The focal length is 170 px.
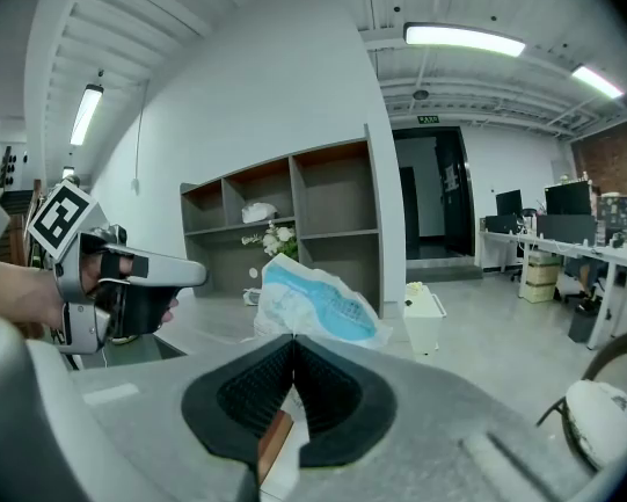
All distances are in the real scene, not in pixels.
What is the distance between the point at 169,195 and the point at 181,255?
0.42 m

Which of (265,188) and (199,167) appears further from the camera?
(199,167)

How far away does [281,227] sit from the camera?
1.958 feet

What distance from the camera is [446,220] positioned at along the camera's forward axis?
333.0 centimetres

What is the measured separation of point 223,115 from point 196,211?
536mm

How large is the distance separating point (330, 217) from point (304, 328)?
1.836 feet

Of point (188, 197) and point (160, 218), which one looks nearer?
point (188, 197)

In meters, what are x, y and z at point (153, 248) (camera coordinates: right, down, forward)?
(-1.262, -0.020, 1.079)

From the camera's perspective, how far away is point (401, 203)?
1.875 ft

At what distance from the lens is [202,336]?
0.45 m

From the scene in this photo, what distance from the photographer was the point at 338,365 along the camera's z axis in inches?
2.71

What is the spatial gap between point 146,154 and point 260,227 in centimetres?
142.1

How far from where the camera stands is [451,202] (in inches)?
119.32

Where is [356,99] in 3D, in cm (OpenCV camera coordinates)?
(17.4, -57.8, 54.5)

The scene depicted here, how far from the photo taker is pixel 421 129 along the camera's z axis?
2484 mm

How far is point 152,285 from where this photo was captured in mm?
120

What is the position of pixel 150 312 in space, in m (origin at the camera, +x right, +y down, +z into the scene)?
(-0.170, 0.065, 0.134)

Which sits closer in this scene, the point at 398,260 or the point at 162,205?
the point at 398,260

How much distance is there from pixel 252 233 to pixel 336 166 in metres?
0.45

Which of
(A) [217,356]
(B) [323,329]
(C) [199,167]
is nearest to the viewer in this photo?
(A) [217,356]

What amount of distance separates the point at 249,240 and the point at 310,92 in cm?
65.7

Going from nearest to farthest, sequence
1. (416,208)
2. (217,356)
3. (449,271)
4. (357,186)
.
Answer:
1. (217,356)
2. (357,186)
3. (449,271)
4. (416,208)

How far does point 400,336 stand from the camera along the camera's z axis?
415 millimetres
